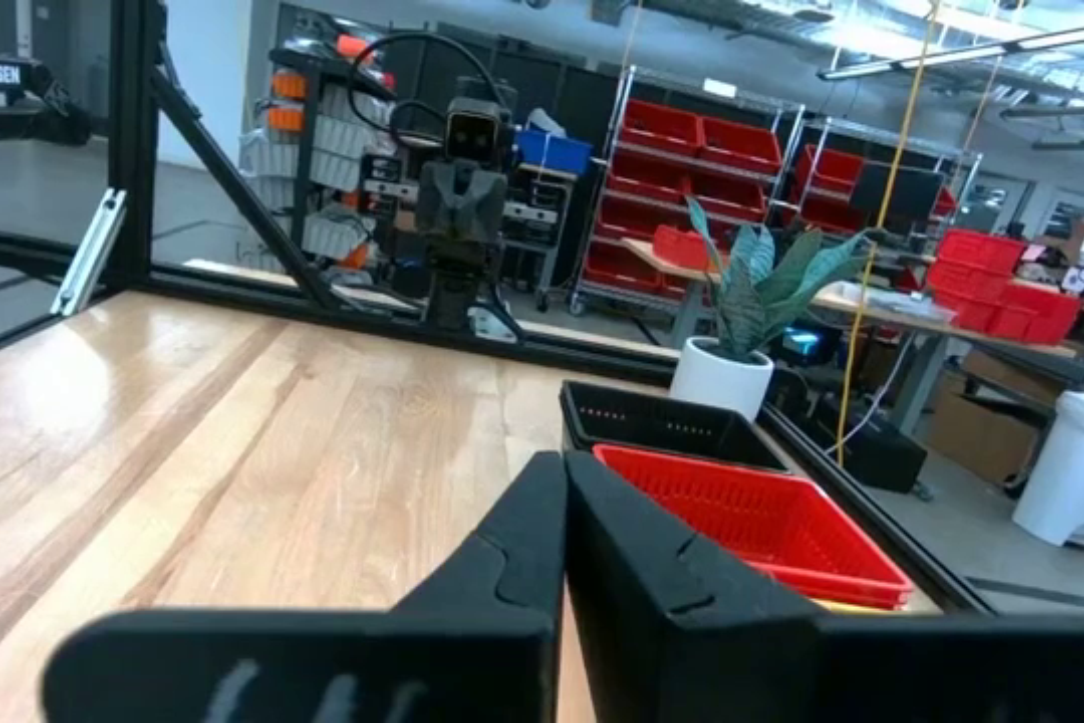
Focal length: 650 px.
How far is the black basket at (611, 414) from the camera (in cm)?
50.8
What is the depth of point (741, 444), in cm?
52.6
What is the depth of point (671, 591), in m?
0.061
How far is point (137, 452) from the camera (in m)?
0.421
